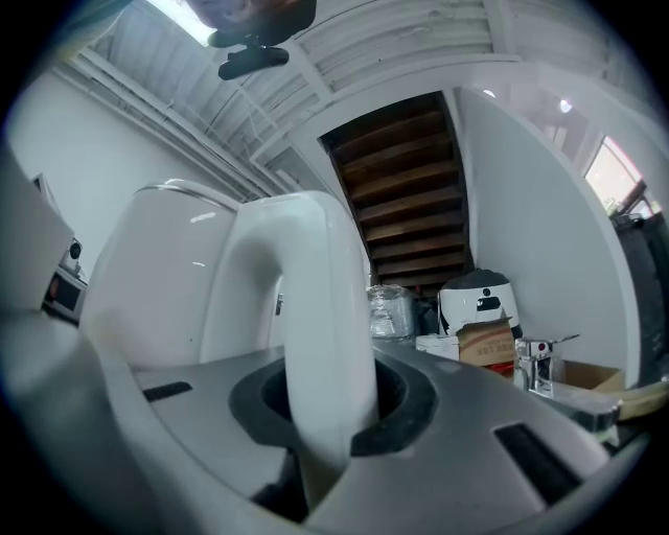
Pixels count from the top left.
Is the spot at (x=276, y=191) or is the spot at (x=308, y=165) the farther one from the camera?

The spot at (x=276, y=191) is deeper.

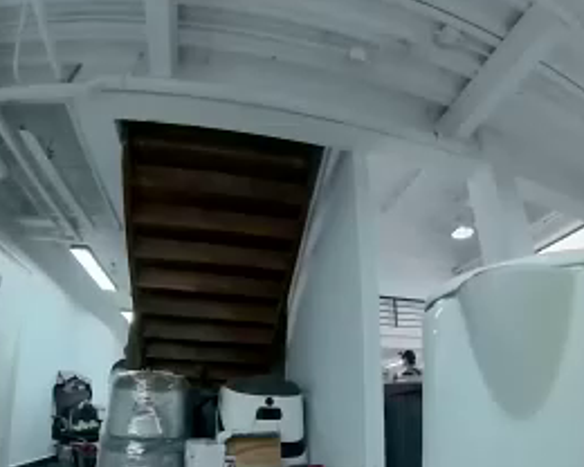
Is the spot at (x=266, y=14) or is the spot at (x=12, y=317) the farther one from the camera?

The spot at (x=12, y=317) is deeper.

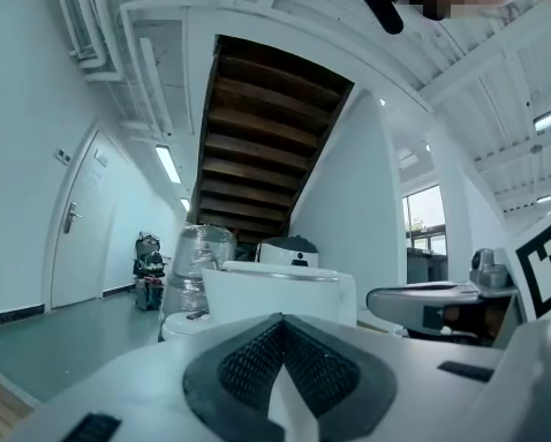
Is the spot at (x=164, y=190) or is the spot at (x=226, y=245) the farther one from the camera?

The spot at (x=164, y=190) is deeper.

